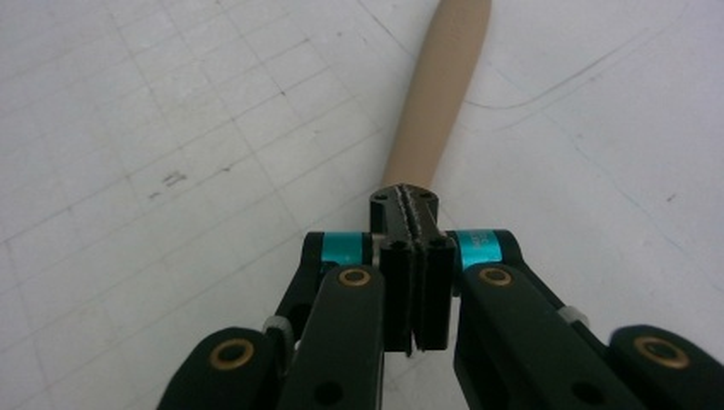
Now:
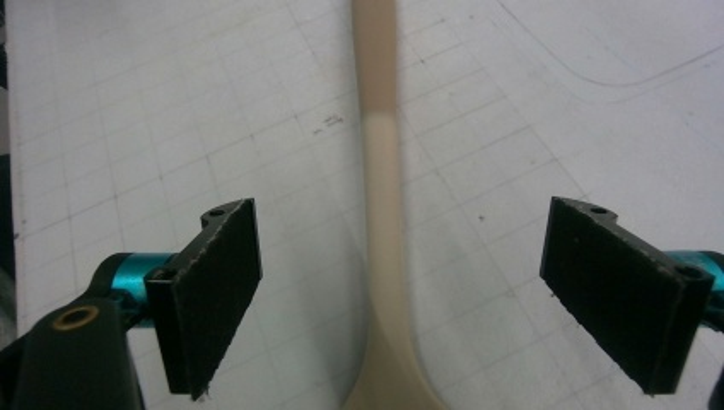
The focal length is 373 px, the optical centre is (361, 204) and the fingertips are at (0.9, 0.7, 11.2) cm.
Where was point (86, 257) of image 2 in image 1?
out of view
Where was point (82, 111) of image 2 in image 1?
out of view
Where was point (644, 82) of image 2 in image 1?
[531, 102]
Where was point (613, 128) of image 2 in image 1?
[501, 161]
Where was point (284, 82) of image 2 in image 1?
[113, 132]
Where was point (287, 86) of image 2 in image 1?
[117, 136]
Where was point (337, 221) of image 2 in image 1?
[178, 314]
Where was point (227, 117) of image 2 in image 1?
[38, 184]
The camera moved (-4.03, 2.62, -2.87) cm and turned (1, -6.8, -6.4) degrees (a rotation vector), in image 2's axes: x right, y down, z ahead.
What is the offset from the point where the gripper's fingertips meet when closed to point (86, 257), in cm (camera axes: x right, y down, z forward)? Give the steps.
In image 1: out of view, so can't triangulate
Depth ~ 16.8 cm
Right of the camera ~ -12.6 cm
Down from the camera ~ 2.4 cm
From the fingertips = (right, down, depth) - fingertips = (-12.6, 2.4, 16.8) - (0.9, 0.7, 11.2) = (-13.5, 1.7, 5.6) cm
Would the fingertips close on that exact spot? no
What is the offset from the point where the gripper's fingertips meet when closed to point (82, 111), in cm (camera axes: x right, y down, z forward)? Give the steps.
In image 1: out of view, so can't triangulate
Depth ~ 20.3 cm
Right of the camera ~ -15.4 cm
Down from the camera ~ -5.1 cm
From the fingertips = (right, down, depth) - fingertips = (-15.4, -5.1, 20.3) - (0.9, 0.7, 11.2) = (-16.3, -5.8, 9.1) cm
Would the fingertips close on that exact spot? no
